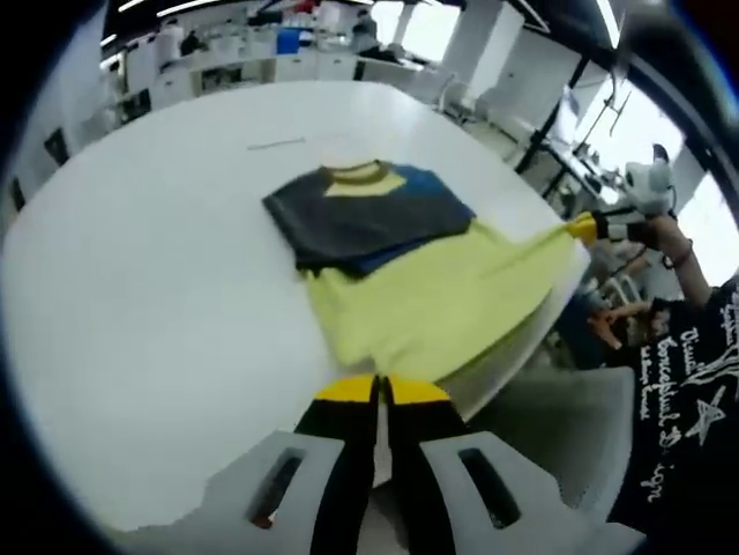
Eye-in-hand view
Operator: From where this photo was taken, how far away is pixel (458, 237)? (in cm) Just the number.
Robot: 37.9
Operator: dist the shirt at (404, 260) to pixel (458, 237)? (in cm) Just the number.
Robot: 12.0
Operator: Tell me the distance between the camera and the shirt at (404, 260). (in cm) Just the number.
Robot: 31.9
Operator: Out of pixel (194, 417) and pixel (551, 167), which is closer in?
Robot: pixel (194, 417)
